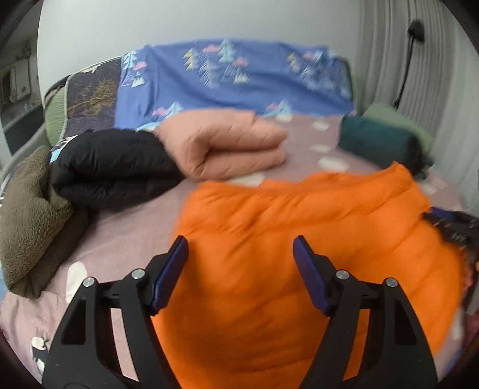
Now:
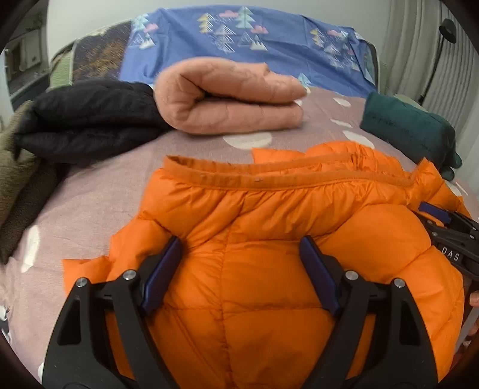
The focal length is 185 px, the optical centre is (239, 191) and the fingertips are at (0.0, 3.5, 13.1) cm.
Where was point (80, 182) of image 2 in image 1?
[117, 224]
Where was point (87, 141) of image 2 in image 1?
[123, 191]
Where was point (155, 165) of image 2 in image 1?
[183, 208]
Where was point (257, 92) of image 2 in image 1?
[250, 143]
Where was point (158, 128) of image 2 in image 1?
[176, 177]
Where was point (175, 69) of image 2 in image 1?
[189, 133]
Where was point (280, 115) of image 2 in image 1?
[269, 157]
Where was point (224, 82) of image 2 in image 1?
[225, 140]
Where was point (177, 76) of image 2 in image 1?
[192, 141]
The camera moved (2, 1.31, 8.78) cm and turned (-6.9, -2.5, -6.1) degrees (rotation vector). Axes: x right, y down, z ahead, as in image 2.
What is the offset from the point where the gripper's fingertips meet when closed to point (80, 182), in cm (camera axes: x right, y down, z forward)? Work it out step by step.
Match in image 1: (117, 224)
Lens distortion: too large to triangulate
Estimated depth ~ 16.9 cm
Right of the camera ~ -20.1 cm
Down from the camera ~ -1.1 cm
From the fingertips = (right, down, depth) - fingertips = (-20.1, -1.1, 16.9) - (0.0, 3.5, 13.1) = (-20.1, -4.6, 3.8) cm
Between the fingers? no
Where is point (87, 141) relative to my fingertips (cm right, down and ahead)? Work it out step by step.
Match in image 1: (123, 191)
Lens distortion: too large to triangulate
Estimated depth ~ 16.4 cm
Right of the camera ~ -18.8 cm
Down from the camera ~ -6.1 cm
From the fingertips = (right, down, depth) - fingertips = (-18.8, -6.1, 16.4) - (0.0, 3.5, 13.1) = (-18.8, -9.6, 3.3) cm
Between the fingers? no
